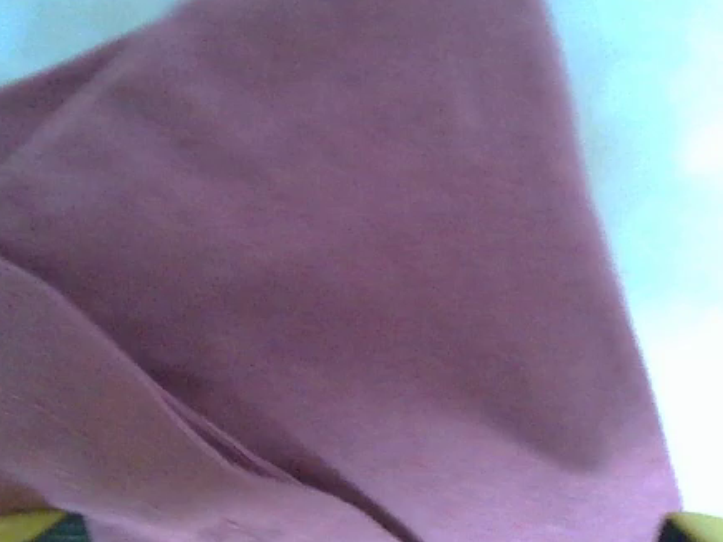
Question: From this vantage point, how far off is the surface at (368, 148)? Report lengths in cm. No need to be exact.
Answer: Depth: 11 cm.

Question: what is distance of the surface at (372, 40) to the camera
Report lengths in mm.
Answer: Depth: 105 mm.

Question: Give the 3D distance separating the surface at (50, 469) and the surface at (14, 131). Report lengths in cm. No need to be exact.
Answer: Straight line: 5 cm.

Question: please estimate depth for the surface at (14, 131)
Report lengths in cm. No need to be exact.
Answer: That's 9 cm.

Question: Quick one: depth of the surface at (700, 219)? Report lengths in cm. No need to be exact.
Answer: That's 13 cm.

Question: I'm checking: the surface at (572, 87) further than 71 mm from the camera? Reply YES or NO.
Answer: YES

